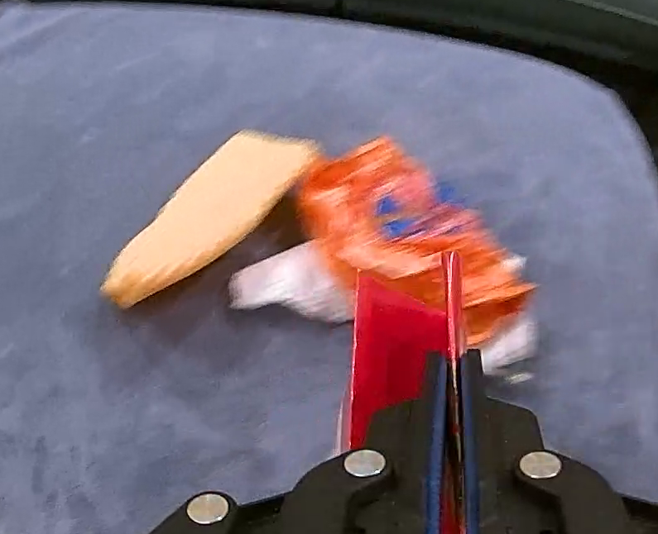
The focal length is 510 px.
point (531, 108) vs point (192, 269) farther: Point (531, 108)
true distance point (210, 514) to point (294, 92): 0.318 m
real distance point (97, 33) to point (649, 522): 0.464 m
